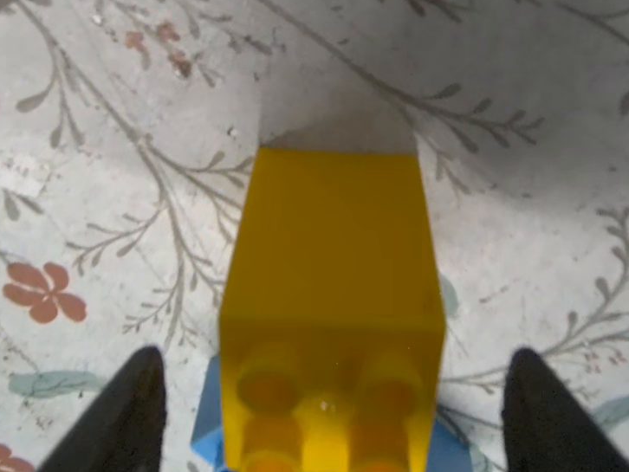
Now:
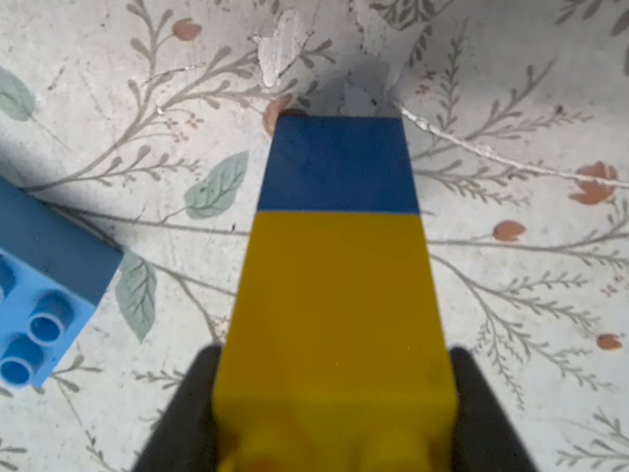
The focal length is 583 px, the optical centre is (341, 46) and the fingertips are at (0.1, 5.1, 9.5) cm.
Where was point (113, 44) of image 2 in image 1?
[574, 277]
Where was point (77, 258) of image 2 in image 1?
out of view
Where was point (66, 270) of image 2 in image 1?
out of view
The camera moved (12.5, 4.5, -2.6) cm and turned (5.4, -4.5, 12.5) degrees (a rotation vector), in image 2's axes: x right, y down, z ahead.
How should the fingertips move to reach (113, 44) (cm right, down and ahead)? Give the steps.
Match in image 1: (574, 277)
Lens distortion: small
Corrected for the turn = (574, 277) rotated by (-5.4, 4.5, -12.5) degrees = (695, 287)
Parallax in x = 695 - 113 = 582 px
Pixels from centre = 695 - 341 = 354 px
Depth = (focal length * move right - pixels from centre * move ahead) / parallax = (583 * 12.5 - 354 * (-2.6)) / 582 = (7287.5 - (-920.4)) / 582 = 8207.9 / 582 = 14.1 cm
Right of the camera = (x - centre x) * depth / focal length = (113 - 341) * 14.1 / 583 = -5.5 cm
Down from the camera = (y - centre y) * depth / focal length = (44 - 46) * 14.1 / 583 = 0.0 cm
Offset = (right, down, depth) - fingertips = (-5.5, 0.0, 14.1) - (0.1, 5.1, 9.5) = (-5.6, -5.1, 4.6) cm
If I closed now, would that point be between the fingertips? no
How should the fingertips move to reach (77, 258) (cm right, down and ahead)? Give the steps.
Match in image 1: out of view, so can't triangulate
Depth ≈ 15.0 cm
Right of the camera ≈ -6.8 cm
Down from the camera ≈ 5.1 cm
Offset = (right, down, depth) - fingertips = (-6.8, 5.1, 15.0) - (0.1, 5.1, 9.5) = (-6.9, 0.0, 5.5) cm
If I closed now, would that point be between the fingertips? no
